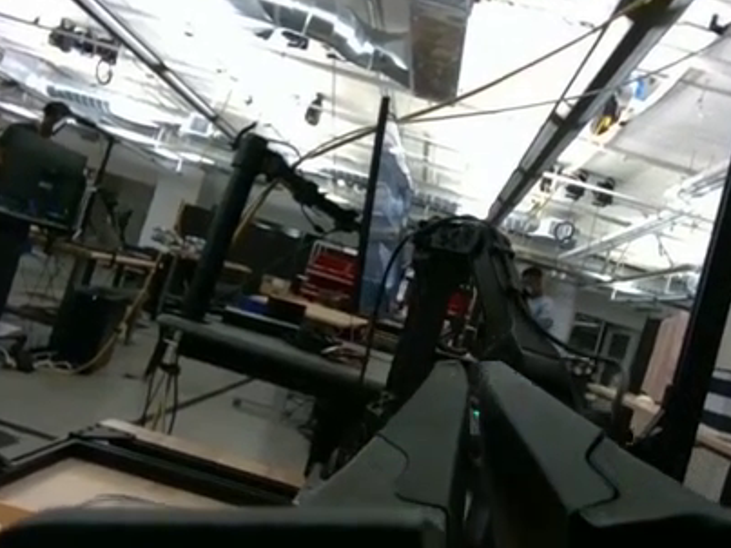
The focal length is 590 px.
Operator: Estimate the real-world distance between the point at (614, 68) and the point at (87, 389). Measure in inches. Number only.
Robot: 156.1
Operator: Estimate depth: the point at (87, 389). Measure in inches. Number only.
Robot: 166.4
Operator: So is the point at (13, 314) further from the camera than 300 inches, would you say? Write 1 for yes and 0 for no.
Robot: 0
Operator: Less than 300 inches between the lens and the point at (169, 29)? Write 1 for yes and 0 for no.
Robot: 1
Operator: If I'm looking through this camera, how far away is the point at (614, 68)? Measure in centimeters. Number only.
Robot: 315.5
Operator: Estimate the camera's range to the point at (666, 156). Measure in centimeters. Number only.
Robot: 421.7
